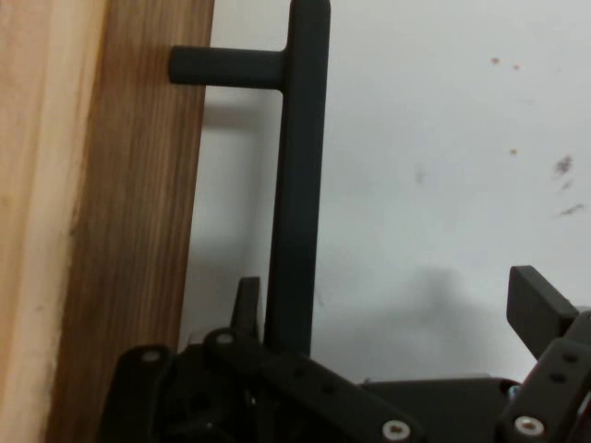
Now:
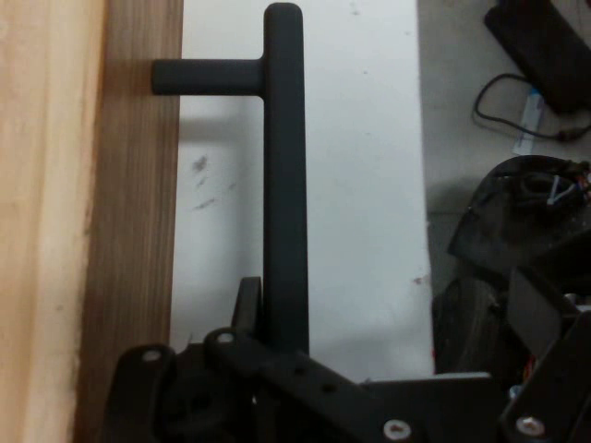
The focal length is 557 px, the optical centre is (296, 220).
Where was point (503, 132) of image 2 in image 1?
out of view
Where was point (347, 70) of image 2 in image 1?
out of view
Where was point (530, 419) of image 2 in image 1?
on the gripper
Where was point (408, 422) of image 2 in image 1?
on the gripper
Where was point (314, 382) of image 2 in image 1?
on the gripper
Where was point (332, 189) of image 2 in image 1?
out of view
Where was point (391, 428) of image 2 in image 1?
on the gripper
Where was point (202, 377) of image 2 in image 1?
on the gripper
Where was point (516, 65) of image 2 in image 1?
out of view
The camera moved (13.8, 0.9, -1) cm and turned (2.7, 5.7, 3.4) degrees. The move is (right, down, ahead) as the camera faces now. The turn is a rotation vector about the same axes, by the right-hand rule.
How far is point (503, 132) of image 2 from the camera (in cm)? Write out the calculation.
In image 1: out of view, so can't triangulate
Depth by eye ≈ 119.8 cm
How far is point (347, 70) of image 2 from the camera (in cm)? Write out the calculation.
In image 1: out of view, so can't triangulate
Depth by eye ≈ 28.3 cm
